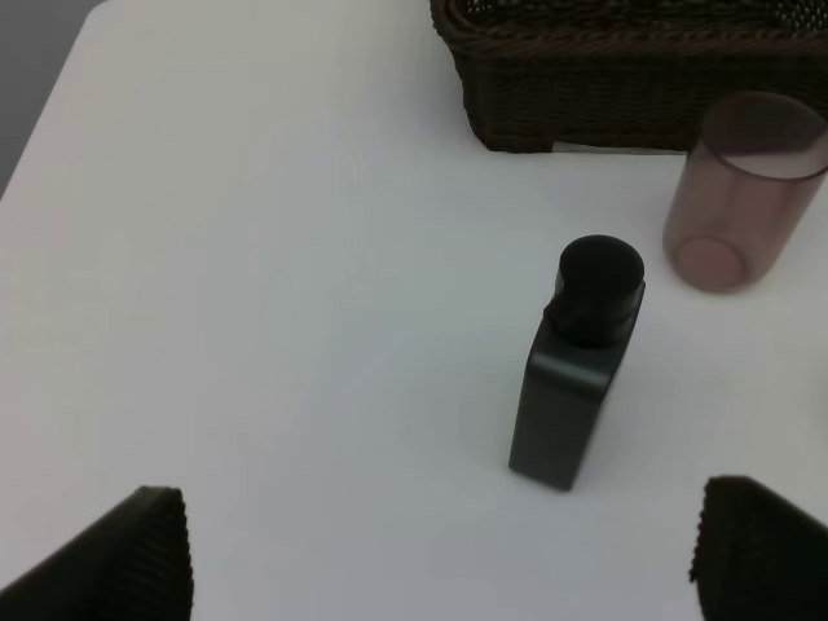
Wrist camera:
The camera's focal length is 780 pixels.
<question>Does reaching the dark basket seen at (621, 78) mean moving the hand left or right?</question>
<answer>Right</answer>
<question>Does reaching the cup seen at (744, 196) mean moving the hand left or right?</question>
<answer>Right</answer>
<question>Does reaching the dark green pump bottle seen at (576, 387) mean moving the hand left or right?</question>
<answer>Right</answer>
